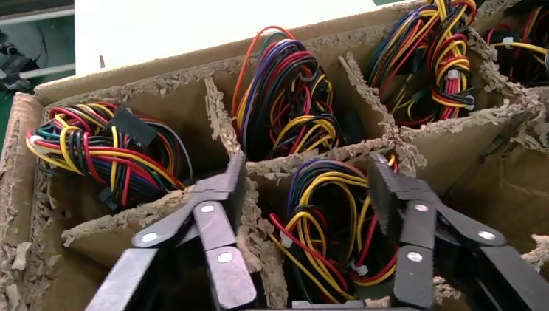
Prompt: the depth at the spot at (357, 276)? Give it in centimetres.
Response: It's 17.1 cm away.

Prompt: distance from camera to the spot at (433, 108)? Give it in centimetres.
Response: It's about 20.7 cm away.

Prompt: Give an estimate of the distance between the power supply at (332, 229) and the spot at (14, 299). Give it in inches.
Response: Estimated: 5.7 in.

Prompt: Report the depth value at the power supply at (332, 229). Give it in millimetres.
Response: 183 mm or so.

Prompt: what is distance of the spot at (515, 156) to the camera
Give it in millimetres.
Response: Maybe 199 mm.

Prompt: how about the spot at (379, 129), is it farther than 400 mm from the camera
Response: no

